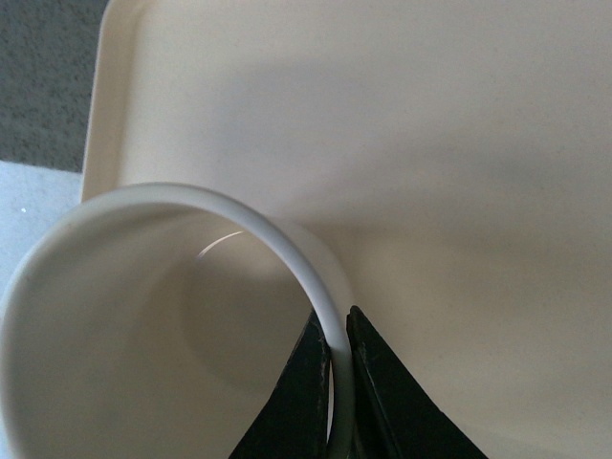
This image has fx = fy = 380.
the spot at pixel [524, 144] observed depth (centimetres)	15.4
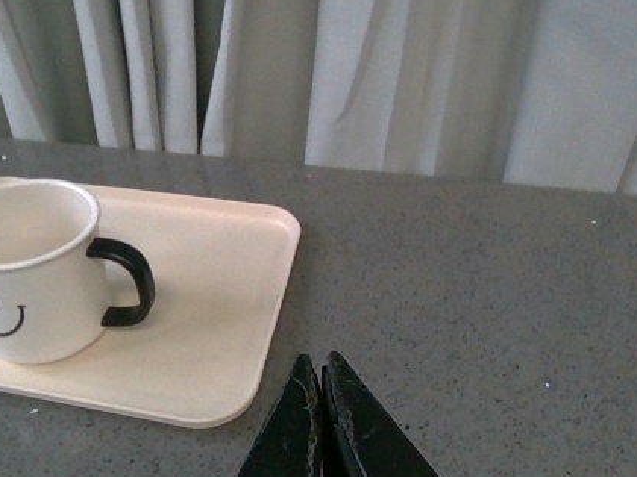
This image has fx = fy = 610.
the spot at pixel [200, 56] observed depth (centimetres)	55.7
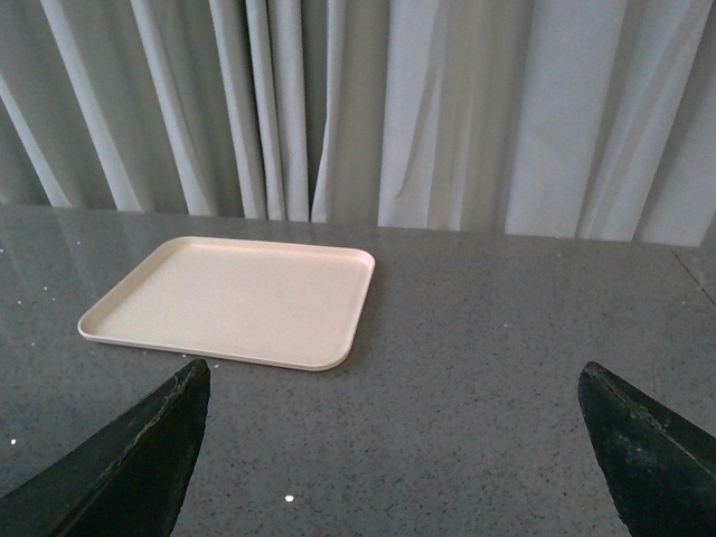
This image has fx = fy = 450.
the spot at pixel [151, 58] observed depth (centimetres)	59.4
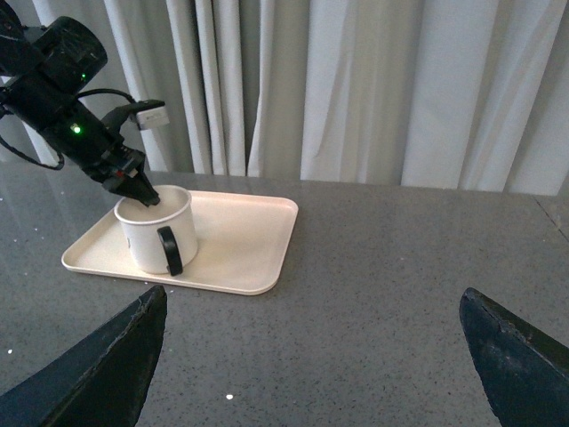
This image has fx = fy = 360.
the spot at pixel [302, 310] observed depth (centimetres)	41.5
